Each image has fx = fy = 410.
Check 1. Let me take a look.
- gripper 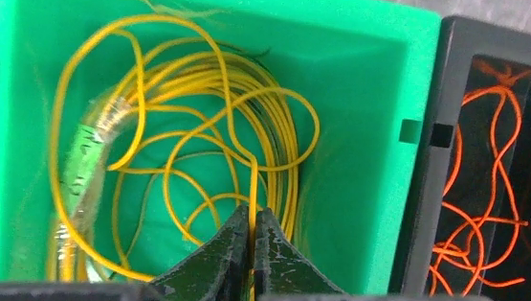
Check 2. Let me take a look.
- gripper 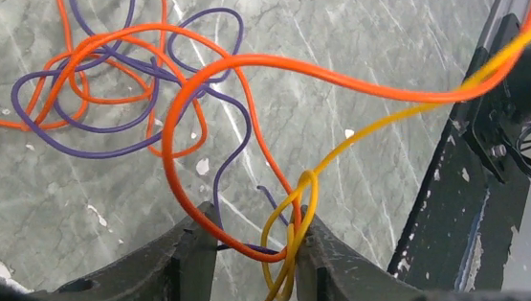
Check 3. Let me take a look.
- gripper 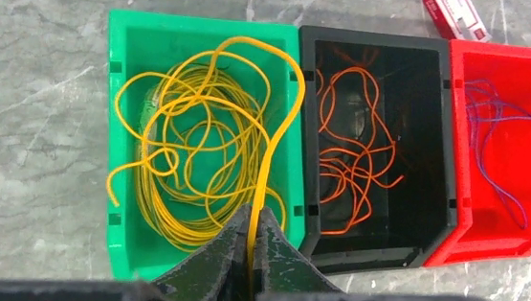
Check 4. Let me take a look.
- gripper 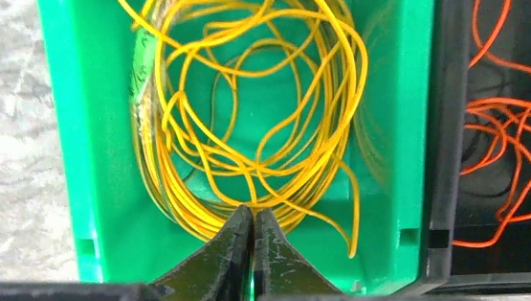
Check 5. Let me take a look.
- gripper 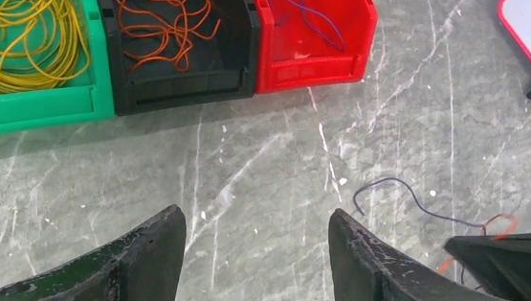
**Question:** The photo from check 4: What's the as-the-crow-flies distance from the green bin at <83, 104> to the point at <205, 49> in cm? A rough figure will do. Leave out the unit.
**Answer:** 8

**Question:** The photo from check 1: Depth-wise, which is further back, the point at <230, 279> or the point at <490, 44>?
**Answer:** point at <490, 44>

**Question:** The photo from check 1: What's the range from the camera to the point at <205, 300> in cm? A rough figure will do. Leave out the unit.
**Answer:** 7

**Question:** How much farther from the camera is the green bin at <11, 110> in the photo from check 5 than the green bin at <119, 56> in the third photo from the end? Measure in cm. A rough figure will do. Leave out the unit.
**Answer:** 4

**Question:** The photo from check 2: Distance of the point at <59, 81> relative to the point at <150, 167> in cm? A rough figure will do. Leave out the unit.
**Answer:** 5

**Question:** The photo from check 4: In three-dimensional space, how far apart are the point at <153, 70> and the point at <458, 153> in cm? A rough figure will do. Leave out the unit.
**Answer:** 11

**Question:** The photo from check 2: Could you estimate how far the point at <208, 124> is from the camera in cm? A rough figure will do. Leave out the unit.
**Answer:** 20

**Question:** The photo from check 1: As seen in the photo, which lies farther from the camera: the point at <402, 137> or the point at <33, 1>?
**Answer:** point at <402, 137>

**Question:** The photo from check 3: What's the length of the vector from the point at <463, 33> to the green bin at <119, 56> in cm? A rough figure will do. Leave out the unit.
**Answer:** 32

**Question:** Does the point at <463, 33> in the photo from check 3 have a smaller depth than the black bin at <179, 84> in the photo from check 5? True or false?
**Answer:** false

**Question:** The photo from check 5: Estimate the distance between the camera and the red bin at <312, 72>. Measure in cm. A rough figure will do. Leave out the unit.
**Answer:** 39

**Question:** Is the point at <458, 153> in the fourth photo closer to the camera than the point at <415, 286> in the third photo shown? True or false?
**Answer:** true

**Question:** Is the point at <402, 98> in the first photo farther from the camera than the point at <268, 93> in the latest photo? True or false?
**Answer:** false

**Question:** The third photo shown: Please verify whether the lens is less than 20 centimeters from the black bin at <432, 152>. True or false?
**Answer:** false

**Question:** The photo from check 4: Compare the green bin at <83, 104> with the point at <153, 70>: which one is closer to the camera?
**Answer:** green bin at <83, 104>

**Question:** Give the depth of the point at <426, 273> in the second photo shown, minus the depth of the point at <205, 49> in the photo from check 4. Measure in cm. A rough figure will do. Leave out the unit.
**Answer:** 8

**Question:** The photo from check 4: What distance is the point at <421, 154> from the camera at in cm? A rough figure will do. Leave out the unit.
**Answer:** 13

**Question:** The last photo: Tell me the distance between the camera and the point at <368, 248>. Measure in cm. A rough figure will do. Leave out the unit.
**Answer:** 10

